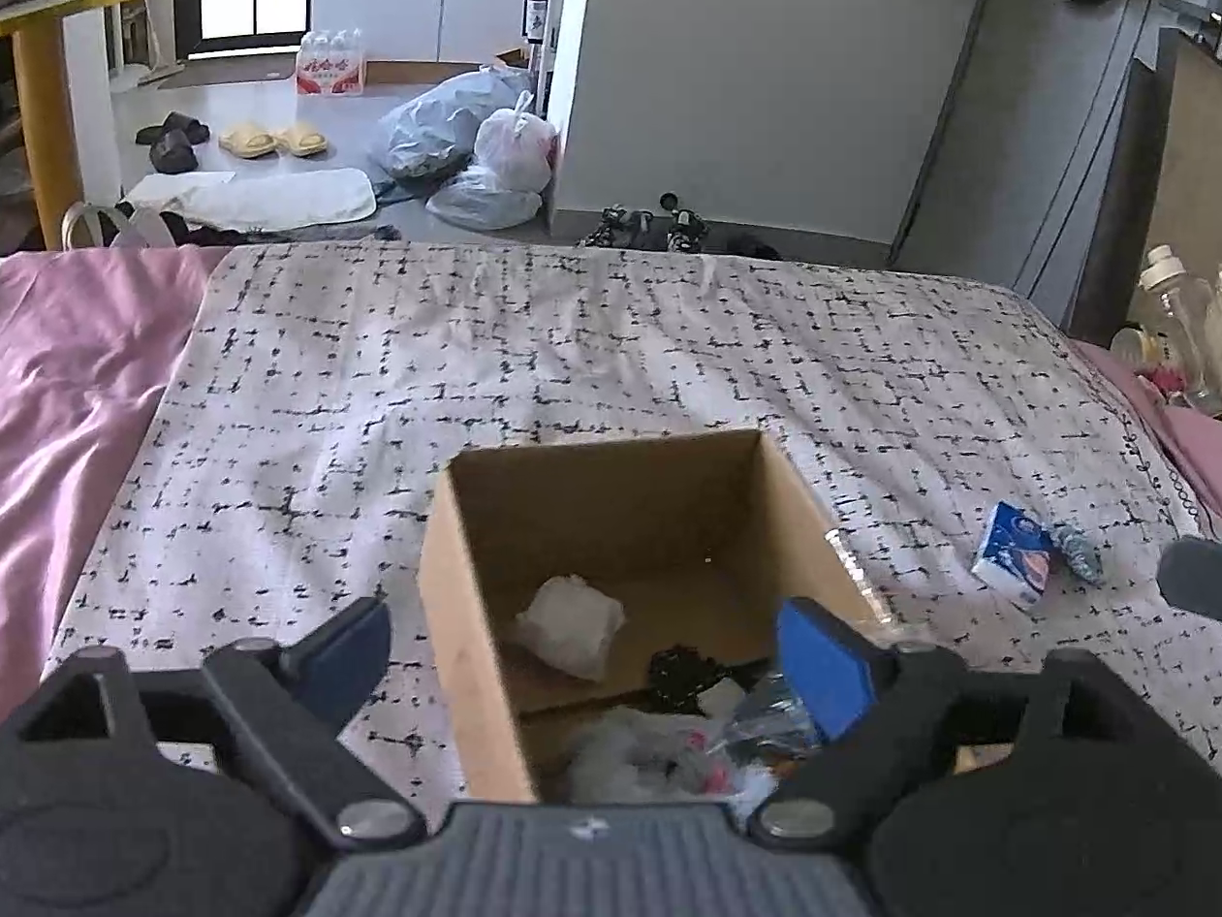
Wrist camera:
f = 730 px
Q: Could the gripper sweep through the whole left half of the photo and hit the blue tissue pack?
A: no
Q: Drawing a vertical line through the blue tissue pack, how many of the white wad and the blue tissue pack lie strictly to its left in the picture: none or one?
A: one
